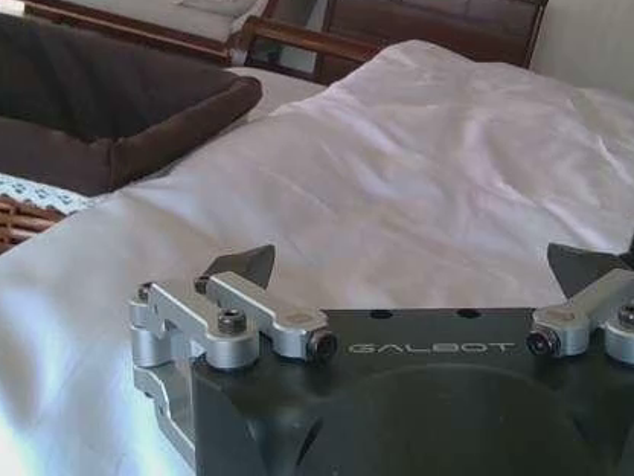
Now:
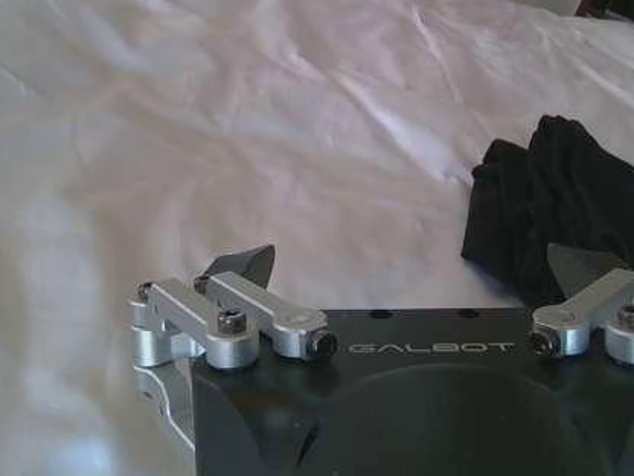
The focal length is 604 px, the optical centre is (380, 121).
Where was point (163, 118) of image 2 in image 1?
[415, 231]
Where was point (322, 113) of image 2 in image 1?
[532, 229]
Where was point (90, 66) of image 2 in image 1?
[360, 194]
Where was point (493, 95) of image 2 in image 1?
out of view
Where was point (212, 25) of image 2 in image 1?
[433, 162]
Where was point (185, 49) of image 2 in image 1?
[419, 181]
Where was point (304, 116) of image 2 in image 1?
[518, 232]
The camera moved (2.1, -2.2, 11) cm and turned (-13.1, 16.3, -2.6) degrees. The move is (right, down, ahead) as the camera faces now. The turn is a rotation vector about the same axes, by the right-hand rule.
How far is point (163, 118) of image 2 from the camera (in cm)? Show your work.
In image 1: (415, 231)
Lens distortion: small
Corrected for the turn = (415, 231) rotated by (13.1, -16.3, 2.6) degrees = (239, 89)
Parallax in x = 239 - 163 = 76 px
Pixels from centre = 239 - 380 = -141 px
Depth = (focal length * move right - pixels from centre * move ahead) / parallax = (604 * 2.1 - (-141) * 11) / 76 = (1268.4 - (-1551)) / 76 = 2819.4 / 76 = 37.1 cm
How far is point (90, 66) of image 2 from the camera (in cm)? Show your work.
In image 1: (360, 194)
Lens distortion: small
Corrected for the turn = (360, 194) rotated by (13.1, -16.3, 2.6) degrees = (181, 49)
Parallax in x = 181 - 90 = 91 px
Pixels from centre = 181 - 380 = -199 px
Depth = (focal length * move right - pixels from centre * move ahead) / parallax = (604 * 2.1 - (-199) * 11) / 91 = (1268.4 - (-2189)) / 91 = 3457.4 / 91 = 38.0 cm
